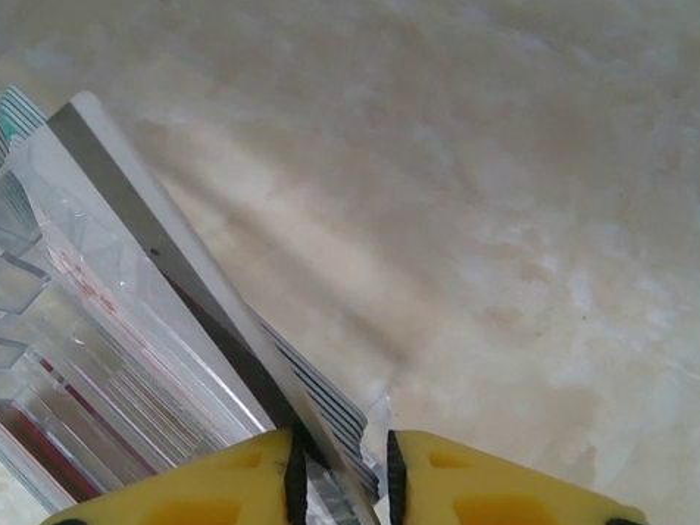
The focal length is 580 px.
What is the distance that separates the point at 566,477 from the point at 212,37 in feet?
0.672

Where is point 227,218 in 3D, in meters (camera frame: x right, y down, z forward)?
(-0.045, -0.016, 0.213)

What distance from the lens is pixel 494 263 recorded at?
0.207m

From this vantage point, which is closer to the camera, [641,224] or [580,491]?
[580,491]

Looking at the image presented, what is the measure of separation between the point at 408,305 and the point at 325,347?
0.108 ft

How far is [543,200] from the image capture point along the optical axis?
20.7cm

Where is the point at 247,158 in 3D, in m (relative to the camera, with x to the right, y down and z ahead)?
(-0.038, -0.039, 0.214)

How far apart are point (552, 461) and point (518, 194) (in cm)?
9.3

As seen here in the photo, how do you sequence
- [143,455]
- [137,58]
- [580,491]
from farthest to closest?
[137,58]
[143,455]
[580,491]

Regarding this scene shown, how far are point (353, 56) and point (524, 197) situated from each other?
82 millimetres

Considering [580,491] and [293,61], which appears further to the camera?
[293,61]

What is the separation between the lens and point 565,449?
202 mm

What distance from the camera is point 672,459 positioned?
19.9 centimetres

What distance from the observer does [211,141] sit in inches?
8.45

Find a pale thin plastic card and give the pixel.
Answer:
(184,256)

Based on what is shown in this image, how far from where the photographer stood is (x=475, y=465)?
0.077 m

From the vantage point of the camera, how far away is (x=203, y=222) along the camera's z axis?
21.3cm

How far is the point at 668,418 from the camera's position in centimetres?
20.0
